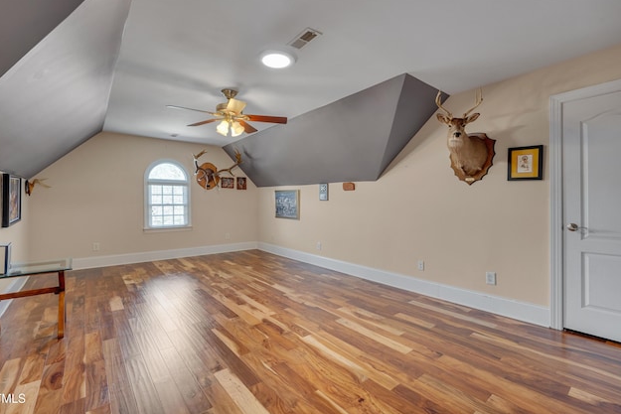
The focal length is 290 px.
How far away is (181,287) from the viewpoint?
419 centimetres

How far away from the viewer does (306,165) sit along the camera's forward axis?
5.44m

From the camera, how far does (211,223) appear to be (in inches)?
267

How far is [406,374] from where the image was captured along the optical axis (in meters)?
2.08

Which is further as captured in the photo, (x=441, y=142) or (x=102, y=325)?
(x=441, y=142)

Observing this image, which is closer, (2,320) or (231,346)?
(231,346)

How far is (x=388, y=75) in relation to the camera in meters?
2.99

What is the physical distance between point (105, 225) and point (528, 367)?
257 inches

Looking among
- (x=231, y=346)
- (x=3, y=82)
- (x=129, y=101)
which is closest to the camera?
(x=3, y=82)

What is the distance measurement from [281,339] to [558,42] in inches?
135

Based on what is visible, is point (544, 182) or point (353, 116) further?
point (353, 116)

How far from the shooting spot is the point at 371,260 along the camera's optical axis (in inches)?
179

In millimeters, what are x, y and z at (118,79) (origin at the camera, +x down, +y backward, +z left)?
(-1339, -3058, 2019)

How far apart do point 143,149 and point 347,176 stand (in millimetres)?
4198

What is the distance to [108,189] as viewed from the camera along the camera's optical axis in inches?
220

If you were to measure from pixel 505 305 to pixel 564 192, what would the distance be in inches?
50.5

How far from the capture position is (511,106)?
3022 millimetres

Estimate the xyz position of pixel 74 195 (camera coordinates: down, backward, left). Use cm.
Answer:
(-21, -526, 427)

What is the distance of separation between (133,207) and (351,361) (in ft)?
17.7

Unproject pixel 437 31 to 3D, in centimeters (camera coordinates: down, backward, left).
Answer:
(-132, -218, -96)

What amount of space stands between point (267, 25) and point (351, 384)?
8.55 feet

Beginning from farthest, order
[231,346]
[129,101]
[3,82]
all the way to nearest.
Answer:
[129,101]
[231,346]
[3,82]

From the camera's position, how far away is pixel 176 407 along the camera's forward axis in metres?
1.75
